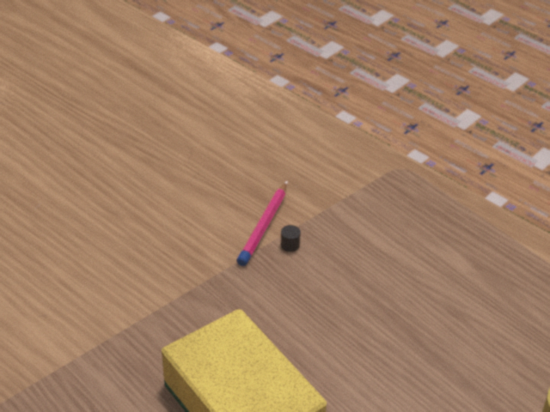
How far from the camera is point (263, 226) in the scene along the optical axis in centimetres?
82.4

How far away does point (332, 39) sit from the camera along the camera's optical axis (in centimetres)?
244.1

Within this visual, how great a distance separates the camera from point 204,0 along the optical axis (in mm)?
2555

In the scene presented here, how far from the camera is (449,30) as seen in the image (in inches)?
97.57

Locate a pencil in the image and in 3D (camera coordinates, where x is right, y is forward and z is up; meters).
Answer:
[261,226], at (-0.010, 0.824, -0.016)

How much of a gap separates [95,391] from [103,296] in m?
0.089

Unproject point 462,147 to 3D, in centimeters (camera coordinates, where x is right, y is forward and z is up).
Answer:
(38.5, 215.4, 12.1)

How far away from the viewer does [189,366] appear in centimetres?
68.0

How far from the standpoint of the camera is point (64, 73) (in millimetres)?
987

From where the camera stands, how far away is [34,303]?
30.38 inches

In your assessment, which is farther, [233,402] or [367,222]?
[367,222]

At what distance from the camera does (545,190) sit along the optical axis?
2058 millimetres

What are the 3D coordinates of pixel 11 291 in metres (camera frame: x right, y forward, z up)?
(-0.196, 0.780, -0.063)

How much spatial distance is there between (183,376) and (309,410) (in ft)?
0.278

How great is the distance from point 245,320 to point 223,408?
0.074 meters

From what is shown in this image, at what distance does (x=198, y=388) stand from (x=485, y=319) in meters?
0.228

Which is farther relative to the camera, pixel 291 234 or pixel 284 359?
pixel 291 234

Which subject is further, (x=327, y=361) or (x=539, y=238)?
(x=539, y=238)
